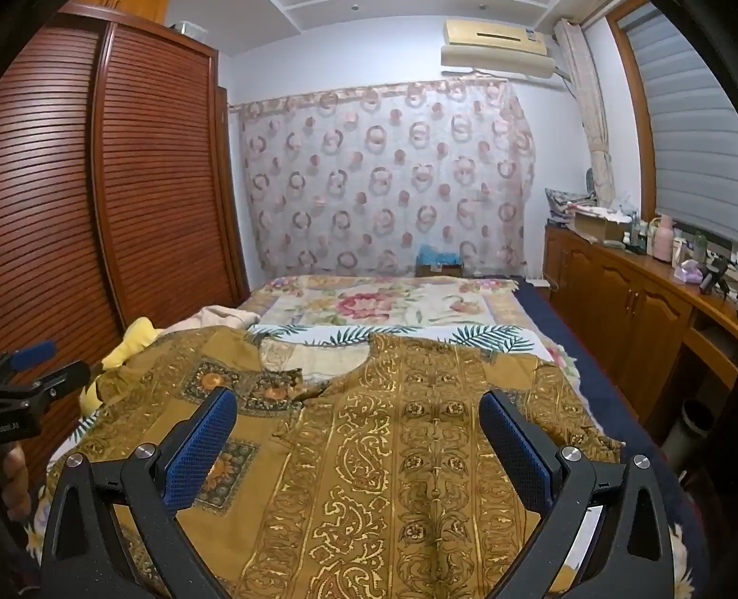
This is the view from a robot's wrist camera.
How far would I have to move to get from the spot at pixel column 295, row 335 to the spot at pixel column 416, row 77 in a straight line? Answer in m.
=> Approx. 2.16 meters.
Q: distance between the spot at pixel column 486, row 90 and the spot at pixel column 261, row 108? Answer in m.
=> Approx. 1.77 meters.
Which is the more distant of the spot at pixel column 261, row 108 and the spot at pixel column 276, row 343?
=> The spot at pixel column 261, row 108.
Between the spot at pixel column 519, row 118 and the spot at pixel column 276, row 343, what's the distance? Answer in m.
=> Approx. 2.30 meters.
